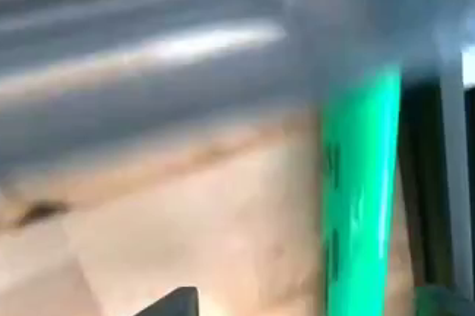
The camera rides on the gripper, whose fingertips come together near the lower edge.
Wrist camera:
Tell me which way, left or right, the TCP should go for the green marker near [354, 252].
To center on the green marker near [354, 252], the arm must translate right.

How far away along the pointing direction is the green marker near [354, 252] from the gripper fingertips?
Projected onto the approach axis, the distance from the fingertips to the green marker near [354, 252] comes to 14 millimeters.

